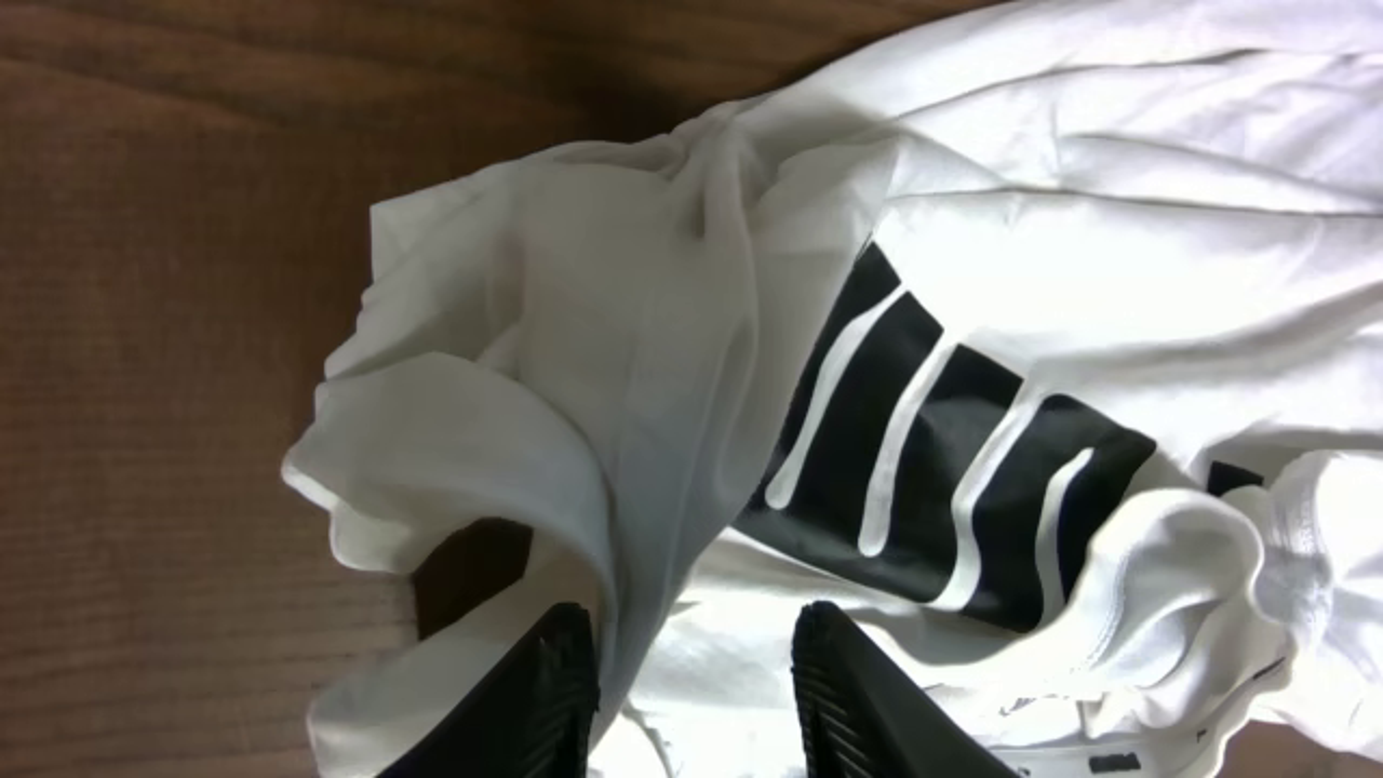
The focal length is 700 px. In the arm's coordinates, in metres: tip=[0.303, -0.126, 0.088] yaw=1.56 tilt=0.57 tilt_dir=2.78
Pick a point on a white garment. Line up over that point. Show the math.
White garment: pixel (1096, 161)
Spot straight below the gripper: (652, 589)
Error right in the picture ≈ 0.140 m
Error up in the picture ≈ 0.113 m
Picture right, in the arm's axes = (cos(yaw), sin(yaw)) = (cos(1.56), sin(1.56)) = (0.011, 1.000)
Picture up, in the arm's axes = (-sin(yaw), cos(yaw)) = (-1.000, 0.011)
Move = error right * picture right + error up * picture up = 0.140 * (0.011, 1.000) + 0.113 * (-1.000, 0.011) = (-0.111, 0.141) m
Goal = tip + move = (0.303, -0.126) + (-0.111, 0.141) = (0.192, 0.015) m
Distance to move = sqrt((-0.111)^2 + 0.141^2) = 0.179 m
Lined up before the move (within 0.02 m)? 0.179 >= 0.02, so no
